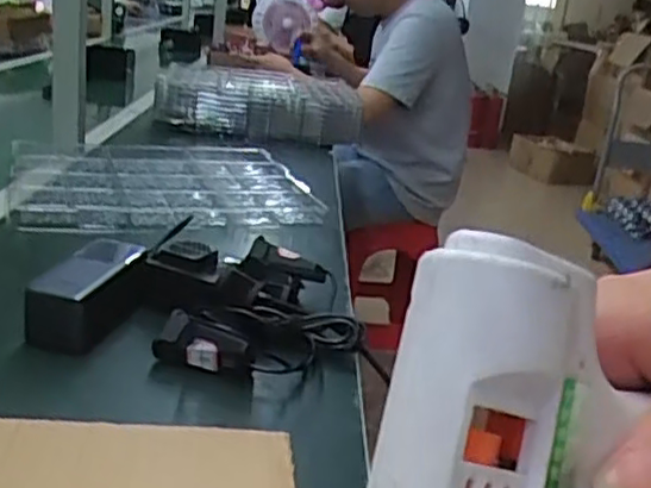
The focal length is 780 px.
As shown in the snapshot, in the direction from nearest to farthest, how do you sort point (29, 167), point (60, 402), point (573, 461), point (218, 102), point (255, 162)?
point (573, 461), point (60, 402), point (29, 167), point (255, 162), point (218, 102)

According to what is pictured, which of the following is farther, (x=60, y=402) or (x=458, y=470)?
(x=60, y=402)

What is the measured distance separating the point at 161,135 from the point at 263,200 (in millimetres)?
378

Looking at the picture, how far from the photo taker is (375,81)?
5.928 ft

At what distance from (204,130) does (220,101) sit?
61 millimetres

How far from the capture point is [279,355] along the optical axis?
611 mm

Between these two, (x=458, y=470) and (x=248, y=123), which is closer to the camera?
(x=458, y=470)

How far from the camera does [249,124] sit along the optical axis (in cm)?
147.7

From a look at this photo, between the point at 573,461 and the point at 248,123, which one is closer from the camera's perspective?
the point at 573,461

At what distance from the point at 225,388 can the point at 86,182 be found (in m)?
0.531

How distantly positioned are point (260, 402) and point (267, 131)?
974mm

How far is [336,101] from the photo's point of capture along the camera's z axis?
1.644 metres

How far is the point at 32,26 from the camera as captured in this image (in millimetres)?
2065

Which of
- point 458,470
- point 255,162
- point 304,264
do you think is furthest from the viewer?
point 255,162

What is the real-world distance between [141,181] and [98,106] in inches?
39.84

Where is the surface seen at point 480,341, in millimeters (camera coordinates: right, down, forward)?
(34, 21, 172)

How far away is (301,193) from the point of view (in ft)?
3.533

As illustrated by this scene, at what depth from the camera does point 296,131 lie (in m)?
1.527

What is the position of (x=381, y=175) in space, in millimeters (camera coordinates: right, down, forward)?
(146, -179, 2042)

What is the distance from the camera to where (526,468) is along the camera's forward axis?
17.9 centimetres

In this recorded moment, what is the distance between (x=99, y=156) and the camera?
1130 mm

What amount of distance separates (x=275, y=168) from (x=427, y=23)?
0.912m

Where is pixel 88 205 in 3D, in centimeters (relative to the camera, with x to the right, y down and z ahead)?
(-28.7, -4.7, 93.5)
